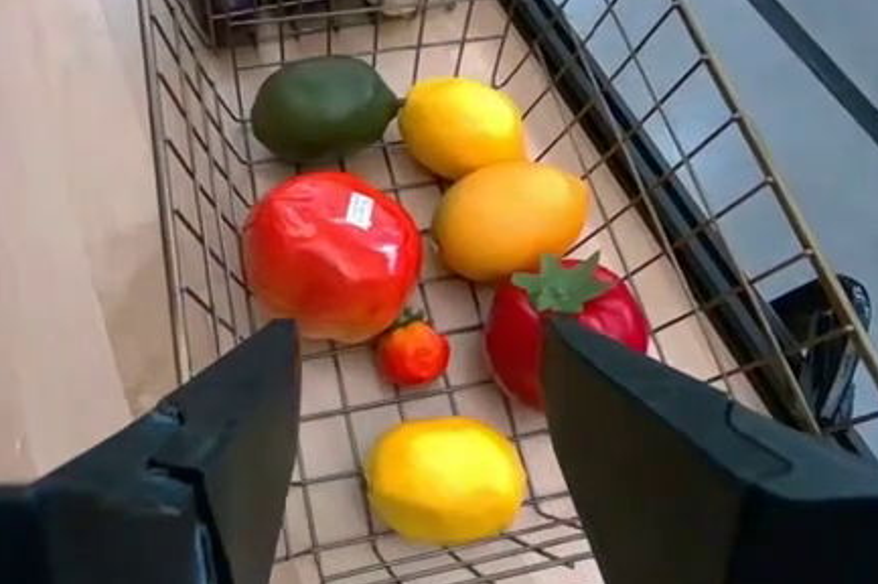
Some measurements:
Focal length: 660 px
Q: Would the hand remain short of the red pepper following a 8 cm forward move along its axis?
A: yes
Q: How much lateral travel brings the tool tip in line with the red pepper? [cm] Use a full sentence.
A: The side offset from the fingertips to the red pepper works out to 1.9 cm left.
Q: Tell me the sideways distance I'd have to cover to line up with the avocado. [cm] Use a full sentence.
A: For the fingers to line up with the avocado, the hand should shift 2.5 cm left.
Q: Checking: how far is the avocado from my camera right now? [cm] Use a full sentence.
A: The avocado appears at a camera distance of 33.7 cm.
